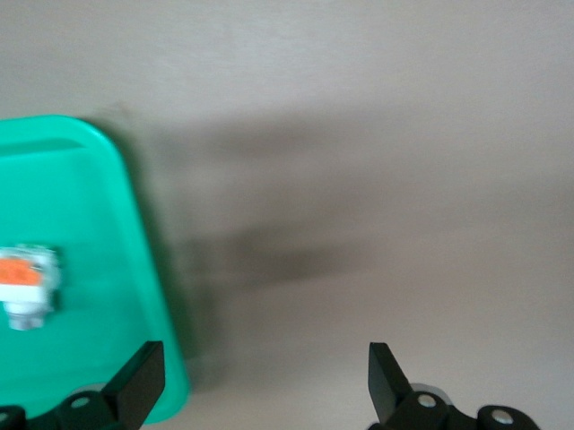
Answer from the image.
[INFO] gripper translation to the green tray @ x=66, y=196: Left 156 mm, up 70 mm, forward 99 mm.
